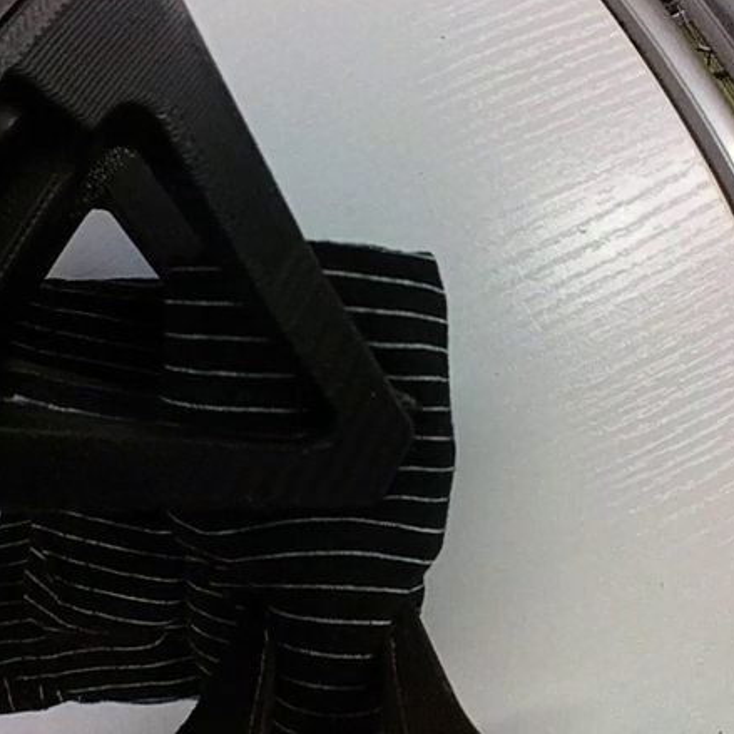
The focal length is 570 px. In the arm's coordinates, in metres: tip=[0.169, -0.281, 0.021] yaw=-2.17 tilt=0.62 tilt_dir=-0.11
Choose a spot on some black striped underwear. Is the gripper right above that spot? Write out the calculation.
Black striped underwear: at (126, 607)
Going straight down, the gripper lands at: (325, 617)
Offset right in the image ~ -0.054 m
Offset up in the image ~ -0.014 m
Image right, in the arm's axes = (cos(yaw), sin(yaw)) = (cos(-2.17), sin(-2.17)) = (-0.564, -0.826)
Image up, in the arm's axes = (-sin(yaw), cos(yaw)) = (0.826, -0.564)
Move = offset right * image right + offset up * image up = -0.054 * (-0.564, -0.826) + (-0.014) * (0.826, -0.564) = (0.019, 0.052) m
Goal = tip + move = (0.169, -0.281) + (0.019, 0.052) = (0.188, -0.229) m
Distance to move = sqrt(0.019**2 + 0.052**2) = 0.055 m
Lined up (within 0.02 m)? 0.055 >= 0.02, so no
